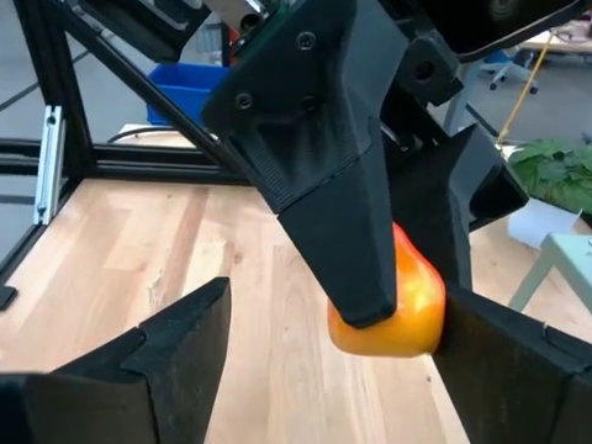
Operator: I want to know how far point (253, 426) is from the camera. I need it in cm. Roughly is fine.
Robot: 31 cm
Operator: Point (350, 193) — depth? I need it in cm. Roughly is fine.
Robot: 9 cm
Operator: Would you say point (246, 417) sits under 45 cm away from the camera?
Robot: yes
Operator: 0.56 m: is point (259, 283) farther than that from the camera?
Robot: no
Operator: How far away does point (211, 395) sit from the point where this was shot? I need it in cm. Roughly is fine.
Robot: 9 cm
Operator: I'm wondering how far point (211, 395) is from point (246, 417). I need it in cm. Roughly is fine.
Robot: 25 cm
